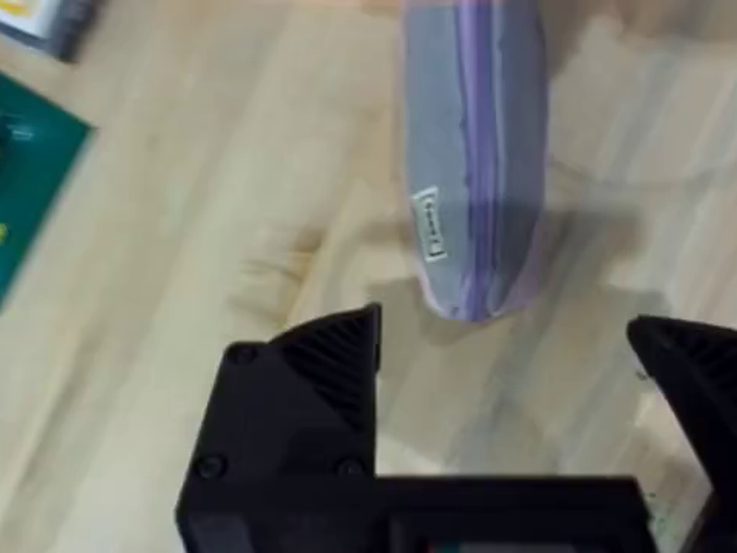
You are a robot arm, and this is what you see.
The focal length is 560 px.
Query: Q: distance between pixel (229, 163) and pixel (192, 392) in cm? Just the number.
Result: 16.4
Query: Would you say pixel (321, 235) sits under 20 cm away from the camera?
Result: nope
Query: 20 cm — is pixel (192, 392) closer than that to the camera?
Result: nope
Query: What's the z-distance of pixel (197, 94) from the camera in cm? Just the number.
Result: 40.1
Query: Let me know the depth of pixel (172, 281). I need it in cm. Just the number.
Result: 40.5
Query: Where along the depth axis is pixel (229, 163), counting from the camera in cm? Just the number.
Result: 39.6
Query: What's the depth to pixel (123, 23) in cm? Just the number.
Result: 41.3
